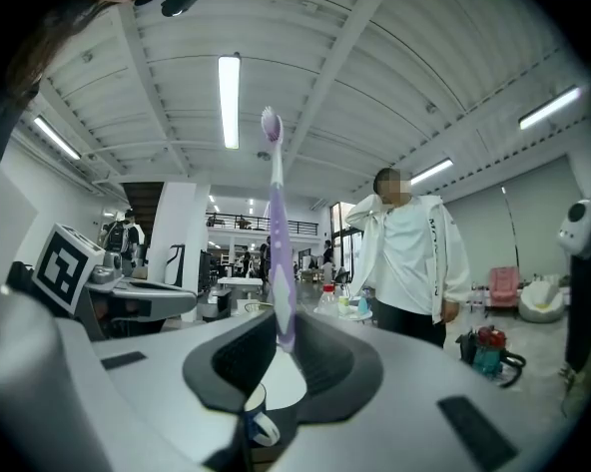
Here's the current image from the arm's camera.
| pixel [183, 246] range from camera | 2.50 metres |
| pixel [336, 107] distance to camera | 1.47 metres |
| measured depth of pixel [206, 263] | 3.30 metres |
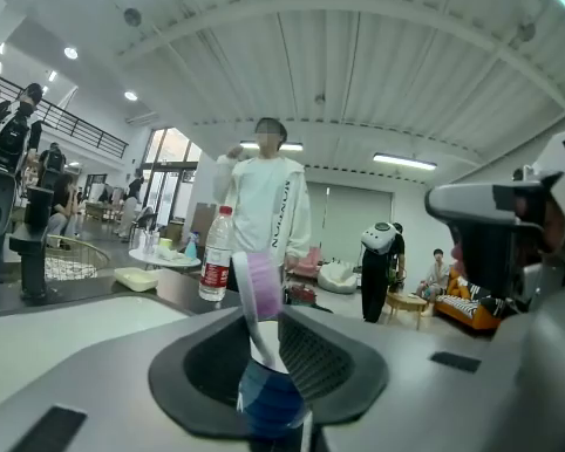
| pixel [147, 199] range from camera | 4.58 metres |
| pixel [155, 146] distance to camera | 4.62 metres |
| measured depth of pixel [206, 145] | 3.50 metres |
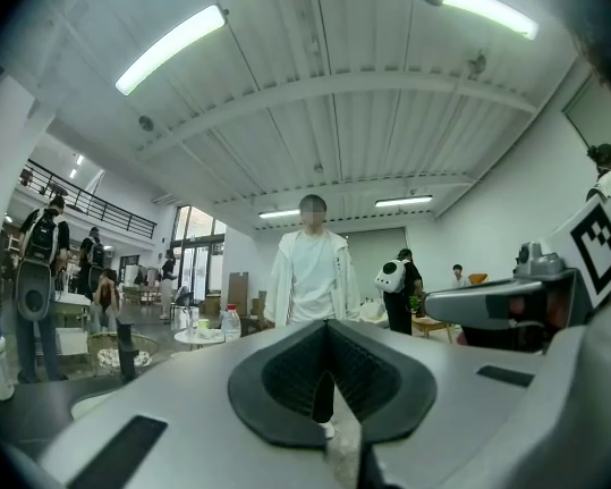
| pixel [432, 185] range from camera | 2.60 metres |
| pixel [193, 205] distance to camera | 3.09 metres |
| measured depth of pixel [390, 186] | 2.79 metres |
